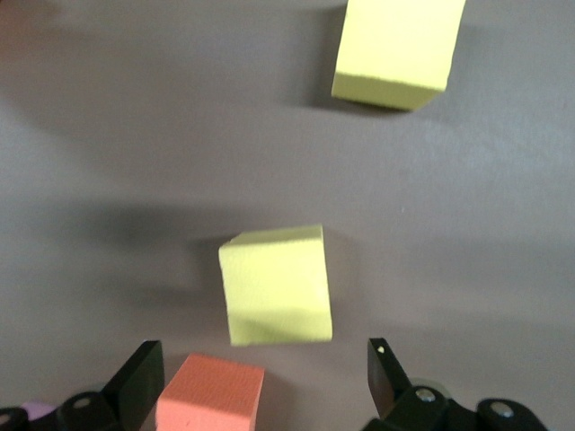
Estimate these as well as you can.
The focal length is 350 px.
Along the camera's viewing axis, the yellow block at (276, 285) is 19.4 centimeters out.
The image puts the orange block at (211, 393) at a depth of 22.5 centimeters.
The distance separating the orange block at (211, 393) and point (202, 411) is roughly 1.6 centimeters.
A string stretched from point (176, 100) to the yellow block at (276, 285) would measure 15.5 centimeters.
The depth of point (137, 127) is 25.6 centimeters.
